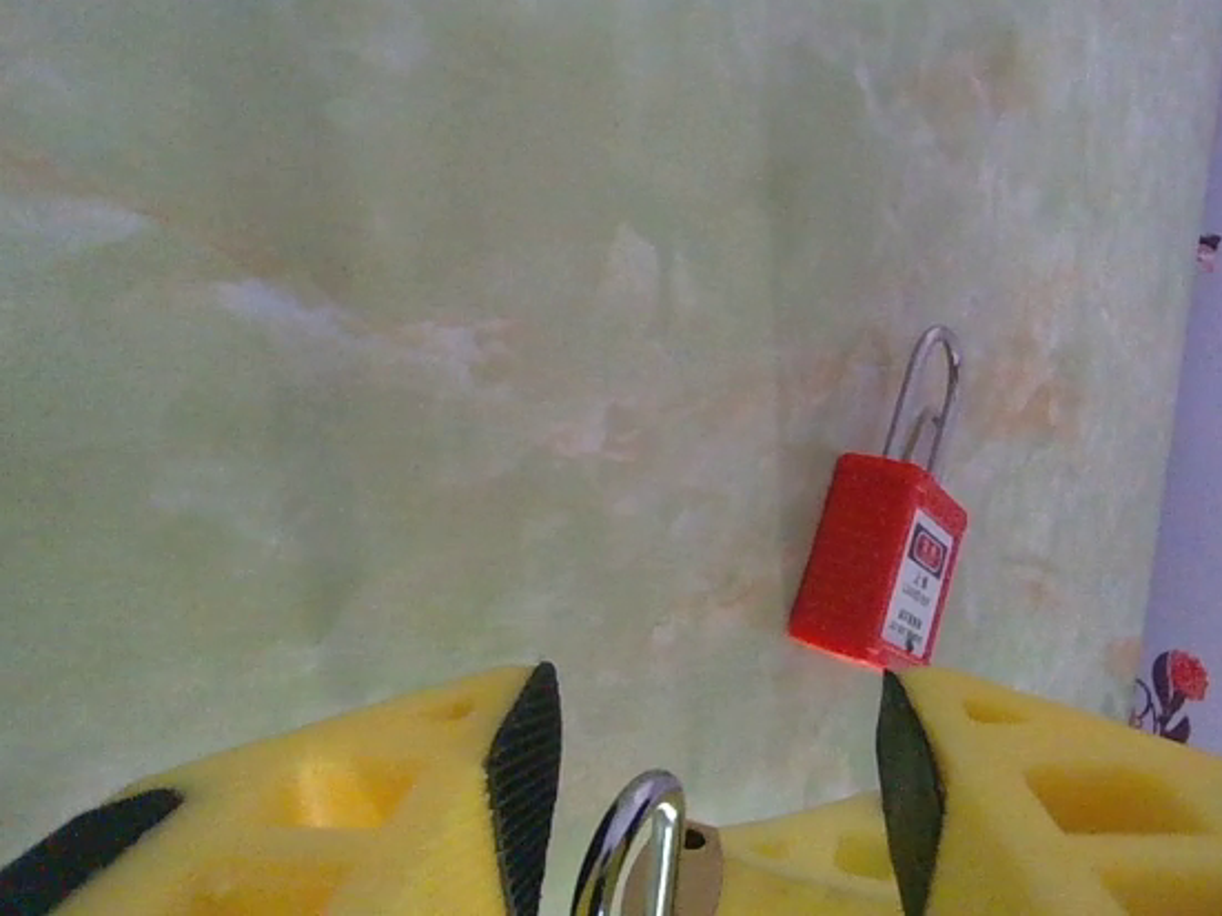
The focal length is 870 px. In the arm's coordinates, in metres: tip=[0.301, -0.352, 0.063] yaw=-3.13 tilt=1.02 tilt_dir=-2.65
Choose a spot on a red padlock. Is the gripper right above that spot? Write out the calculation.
Red padlock: at (879, 571)
Going straight down, the gripper lands at: (452, 573)
Gap right in the image ≈ 0.097 m
Gap up in the image ≈ -0.021 m
Image right, in the arm's axes = (cos(yaw), sin(yaw)) = (cos(-3.13), sin(-3.13)) = (-1.000, -0.012)
Image up, in the arm's axes = (-sin(yaw), cos(yaw)) = (0.012, -1.000)
Move = gap right × image right + gap up × image up = 0.097 × (-1.000, -0.012) + (-0.021) × (0.012, -1.000) = (-0.097, 0.020) m
Goal = tip + move = (0.301, -0.352) + (-0.097, 0.020) = (0.204, -0.332) m
Distance to move = √((-0.097)² + 0.020²) = 0.099 m
Lined up (within 0.02 m)? 0.099 ≥ 0.02, so no
